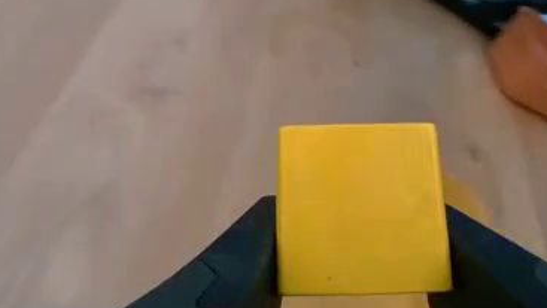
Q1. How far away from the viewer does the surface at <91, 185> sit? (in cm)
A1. 23.0 centimeters

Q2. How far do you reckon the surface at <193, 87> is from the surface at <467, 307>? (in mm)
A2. 240 millimeters

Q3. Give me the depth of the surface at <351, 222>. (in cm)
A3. 8.6 centimeters

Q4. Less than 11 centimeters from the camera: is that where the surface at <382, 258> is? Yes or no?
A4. yes

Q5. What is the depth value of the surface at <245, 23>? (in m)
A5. 0.351 meters

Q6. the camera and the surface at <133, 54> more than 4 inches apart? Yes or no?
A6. yes

